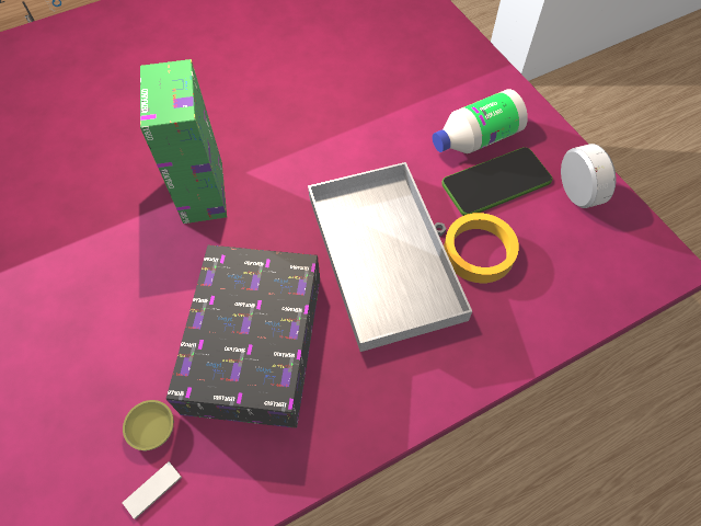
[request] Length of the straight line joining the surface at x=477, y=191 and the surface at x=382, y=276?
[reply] 20 cm
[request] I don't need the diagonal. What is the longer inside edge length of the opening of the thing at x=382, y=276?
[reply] 24 cm
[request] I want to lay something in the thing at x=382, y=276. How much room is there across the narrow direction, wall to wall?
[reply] 14 cm
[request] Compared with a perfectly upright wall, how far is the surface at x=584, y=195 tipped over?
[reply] 0°
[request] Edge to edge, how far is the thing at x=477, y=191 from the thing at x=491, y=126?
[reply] 2 cm
